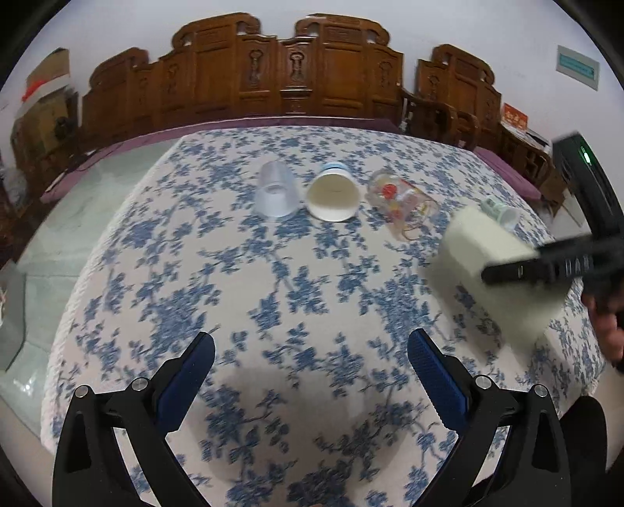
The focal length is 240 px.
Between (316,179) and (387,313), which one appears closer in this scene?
(387,313)

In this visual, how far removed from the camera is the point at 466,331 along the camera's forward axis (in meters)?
0.217

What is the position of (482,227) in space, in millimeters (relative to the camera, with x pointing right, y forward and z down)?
(154, 175, -34)

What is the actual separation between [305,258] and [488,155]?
143.3 cm

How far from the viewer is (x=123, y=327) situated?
0.633ft

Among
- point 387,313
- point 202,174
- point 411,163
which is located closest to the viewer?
point 387,313

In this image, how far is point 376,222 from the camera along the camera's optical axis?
326mm

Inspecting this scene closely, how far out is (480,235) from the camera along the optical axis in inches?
6.77

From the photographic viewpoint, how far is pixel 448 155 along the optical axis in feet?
1.903

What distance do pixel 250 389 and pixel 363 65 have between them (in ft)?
4.796

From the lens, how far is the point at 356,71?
97.3 cm

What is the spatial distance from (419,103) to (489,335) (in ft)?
3.618

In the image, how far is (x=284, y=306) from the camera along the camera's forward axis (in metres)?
0.230

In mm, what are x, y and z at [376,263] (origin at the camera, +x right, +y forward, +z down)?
(76, 275, -2)

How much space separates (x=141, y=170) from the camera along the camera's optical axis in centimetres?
43.6

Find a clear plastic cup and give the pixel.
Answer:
(275, 191)

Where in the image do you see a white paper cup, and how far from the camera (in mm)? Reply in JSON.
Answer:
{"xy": [332, 195], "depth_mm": 299}

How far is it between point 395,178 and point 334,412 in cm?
29.6

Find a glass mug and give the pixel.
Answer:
[402,205]

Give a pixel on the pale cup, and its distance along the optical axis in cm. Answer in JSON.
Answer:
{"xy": [484, 243], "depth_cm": 16.7}

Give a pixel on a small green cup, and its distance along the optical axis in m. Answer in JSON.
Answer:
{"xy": [501, 213], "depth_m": 0.310}

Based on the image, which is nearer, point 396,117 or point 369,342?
point 369,342
